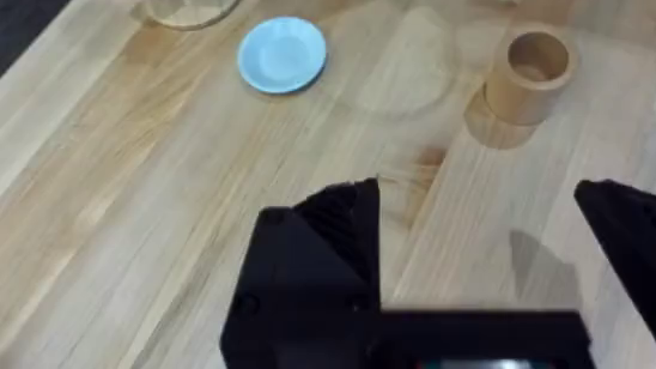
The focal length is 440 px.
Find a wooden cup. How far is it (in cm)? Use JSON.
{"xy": [535, 58], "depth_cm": 35.4}
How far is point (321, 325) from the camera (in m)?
0.098
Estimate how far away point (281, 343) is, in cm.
9.6
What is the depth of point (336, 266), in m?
0.119
